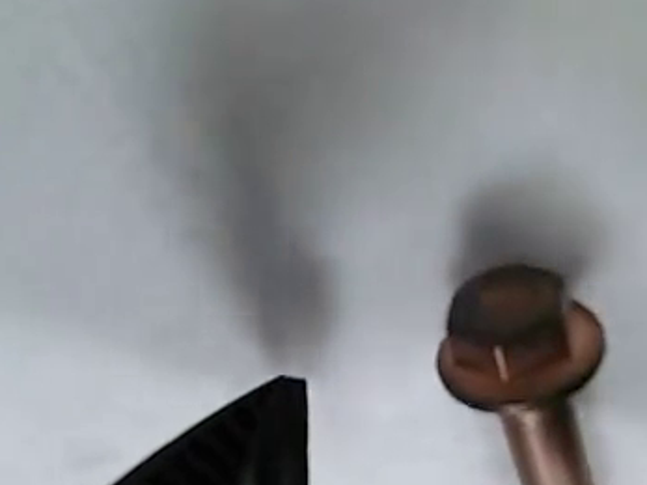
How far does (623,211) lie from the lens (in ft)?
0.376

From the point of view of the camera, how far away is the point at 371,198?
0.119 metres

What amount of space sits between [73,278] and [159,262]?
0.049 ft

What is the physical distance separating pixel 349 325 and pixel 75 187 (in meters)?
0.046

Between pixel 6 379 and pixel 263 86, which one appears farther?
pixel 6 379

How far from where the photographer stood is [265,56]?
0.114m

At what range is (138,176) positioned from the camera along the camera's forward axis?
0.124 metres

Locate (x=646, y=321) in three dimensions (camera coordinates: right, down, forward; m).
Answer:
(0.047, 0.012, 0.121)

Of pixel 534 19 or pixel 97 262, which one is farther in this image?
pixel 97 262

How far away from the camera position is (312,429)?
13.8 cm

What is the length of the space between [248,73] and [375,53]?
0.017 m

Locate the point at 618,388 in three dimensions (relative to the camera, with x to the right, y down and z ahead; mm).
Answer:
(45, 22, 126)

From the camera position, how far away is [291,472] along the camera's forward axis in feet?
0.405

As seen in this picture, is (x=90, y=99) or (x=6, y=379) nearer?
(x=90, y=99)

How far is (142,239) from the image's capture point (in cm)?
12.8

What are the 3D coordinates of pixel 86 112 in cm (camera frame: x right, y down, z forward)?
(-3.3, -1.8, 12.1)

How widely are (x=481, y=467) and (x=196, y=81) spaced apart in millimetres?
76

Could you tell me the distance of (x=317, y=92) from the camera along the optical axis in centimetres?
11.4

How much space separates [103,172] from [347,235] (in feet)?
0.121

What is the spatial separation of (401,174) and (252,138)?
2.1 cm

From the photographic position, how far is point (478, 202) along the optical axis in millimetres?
117
